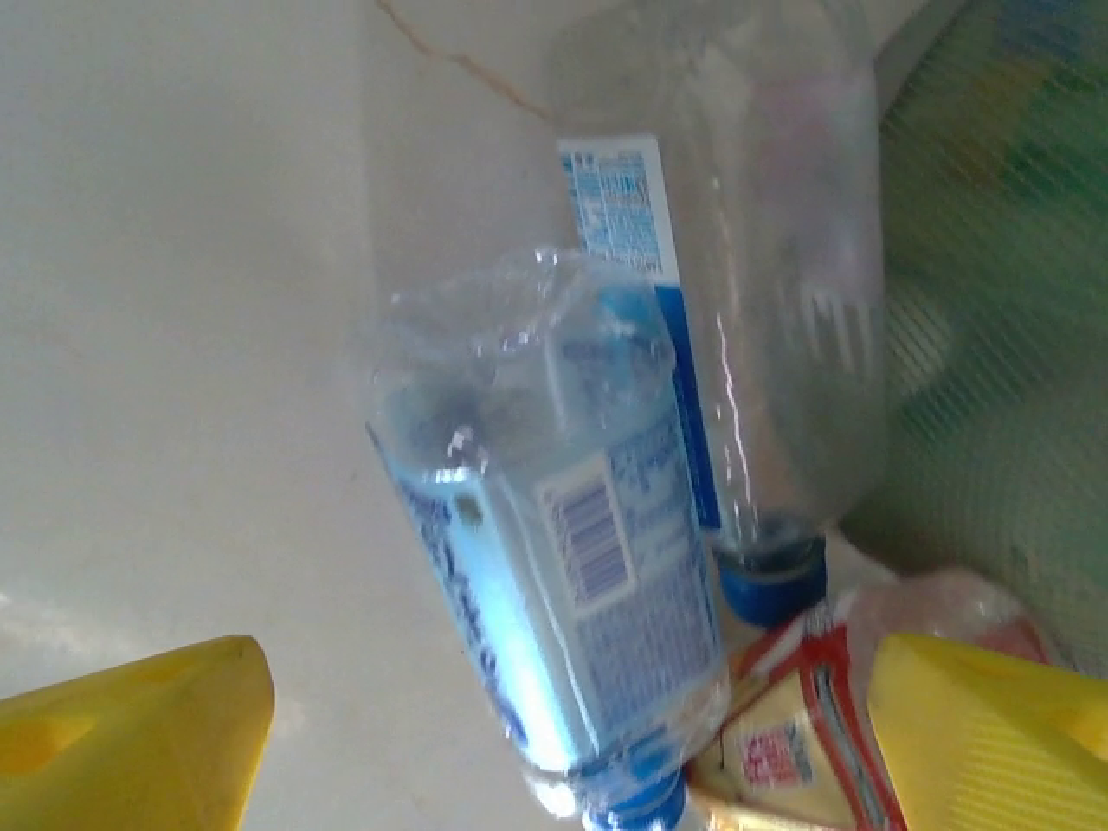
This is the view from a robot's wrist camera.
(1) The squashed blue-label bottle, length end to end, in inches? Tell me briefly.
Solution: 4.8 inches.
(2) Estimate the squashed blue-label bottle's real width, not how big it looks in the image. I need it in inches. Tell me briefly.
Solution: Roughly 2.1 inches.
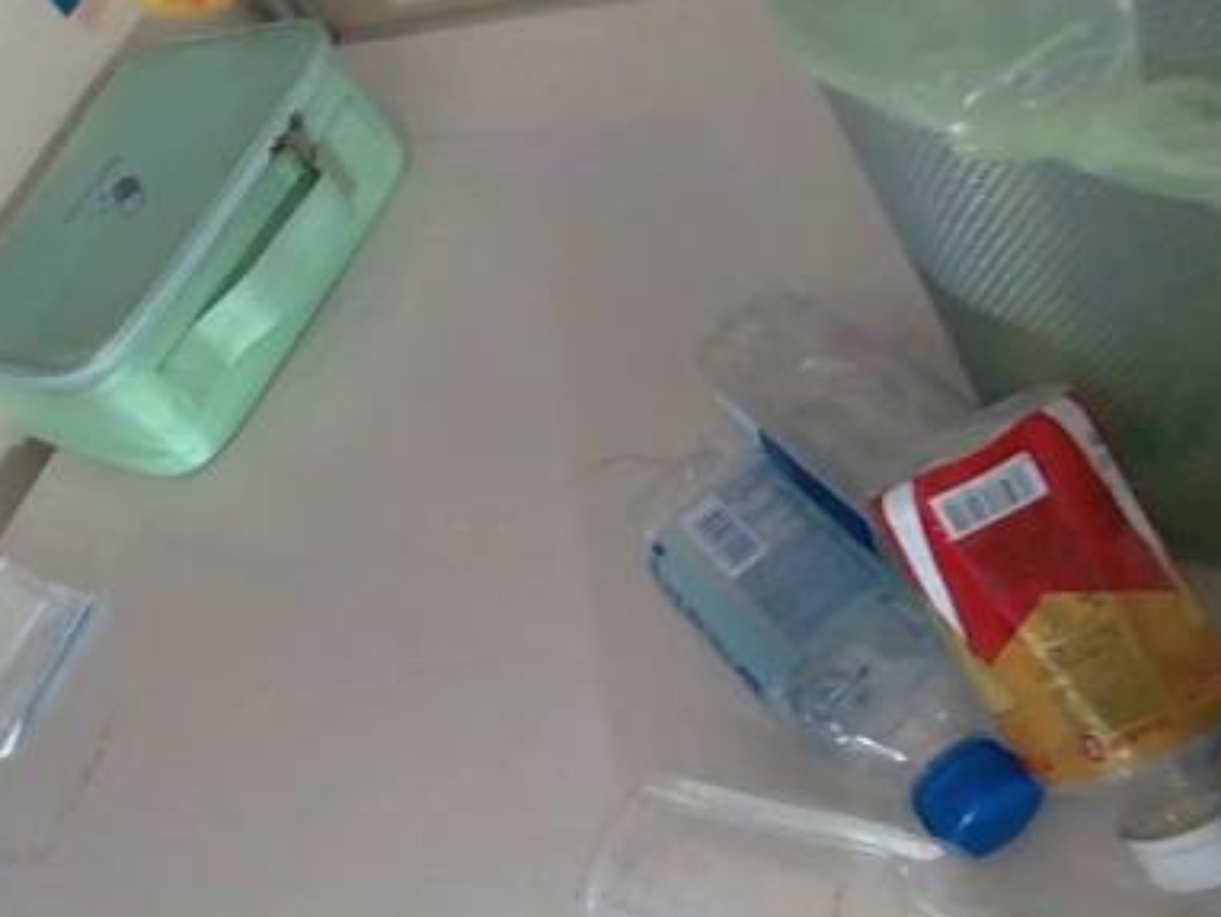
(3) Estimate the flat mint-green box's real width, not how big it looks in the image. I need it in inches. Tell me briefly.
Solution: Roughly 10.8 inches.
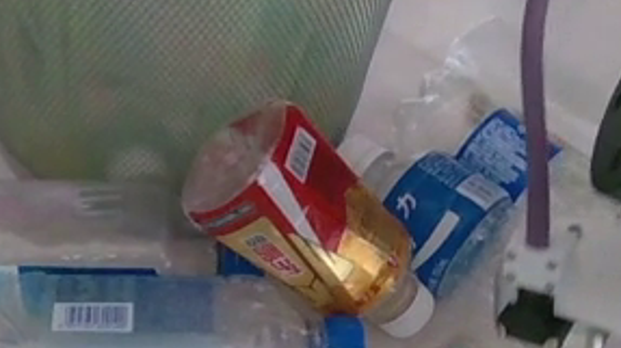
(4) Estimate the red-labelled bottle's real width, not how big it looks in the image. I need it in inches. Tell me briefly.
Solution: Roughly 2.3 inches.
